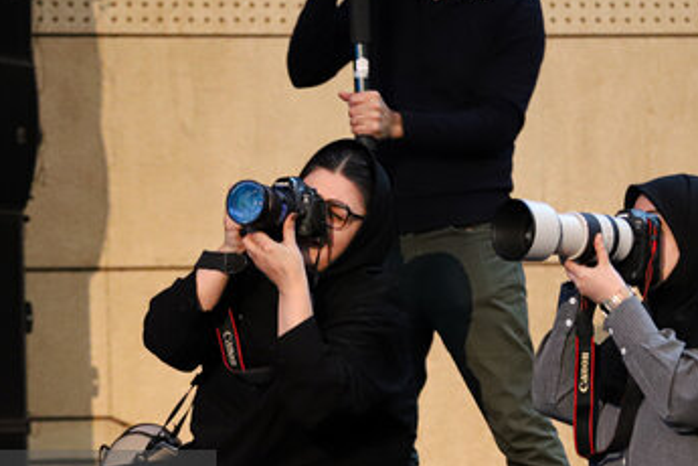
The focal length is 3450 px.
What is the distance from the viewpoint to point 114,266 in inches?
370

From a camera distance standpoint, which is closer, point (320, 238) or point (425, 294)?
point (320, 238)

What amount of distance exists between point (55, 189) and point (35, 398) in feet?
1.87

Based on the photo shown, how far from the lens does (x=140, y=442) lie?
6.23m

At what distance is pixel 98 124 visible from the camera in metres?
9.40

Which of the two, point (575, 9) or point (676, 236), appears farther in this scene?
point (575, 9)

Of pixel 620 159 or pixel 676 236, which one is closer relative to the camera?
pixel 676 236

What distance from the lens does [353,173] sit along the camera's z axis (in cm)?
583

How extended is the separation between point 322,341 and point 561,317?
0.41 metres

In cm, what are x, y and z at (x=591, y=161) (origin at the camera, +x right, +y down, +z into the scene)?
(69, -20, 977)

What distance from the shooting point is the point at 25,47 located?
8179 millimetres

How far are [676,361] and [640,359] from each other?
0.07 meters

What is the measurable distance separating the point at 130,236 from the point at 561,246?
4.20m

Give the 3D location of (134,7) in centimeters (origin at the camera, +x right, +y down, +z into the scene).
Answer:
(-59, -62, 945)

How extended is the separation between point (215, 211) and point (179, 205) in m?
0.10

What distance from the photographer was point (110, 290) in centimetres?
937

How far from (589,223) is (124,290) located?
13.7 ft

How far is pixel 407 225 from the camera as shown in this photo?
22.3 feet

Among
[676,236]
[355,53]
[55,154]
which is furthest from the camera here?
[55,154]

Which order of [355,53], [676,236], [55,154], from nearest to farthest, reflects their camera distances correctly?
1. [676,236]
2. [355,53]
3. [55,154]

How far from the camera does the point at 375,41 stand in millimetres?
6984

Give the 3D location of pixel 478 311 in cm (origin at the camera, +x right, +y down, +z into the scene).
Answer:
(25, 15, 672)

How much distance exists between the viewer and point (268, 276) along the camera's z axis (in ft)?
18.6
